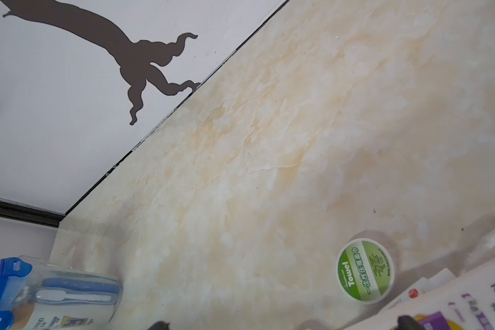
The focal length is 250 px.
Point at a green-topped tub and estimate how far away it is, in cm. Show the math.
Location: (365, 269)
Edge pixels: (350, 297), (380, 244)
Size in the image = √((380 − 350)² + (297 − 244)²) = 61 px
Physical size ≈ 4.7 cm
Depth = focal length × physical size / size in the image = 250 × 4.7 / 61 = 19.3 cm
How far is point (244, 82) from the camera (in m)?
0.41
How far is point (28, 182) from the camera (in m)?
0.65
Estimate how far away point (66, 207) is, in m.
0.74
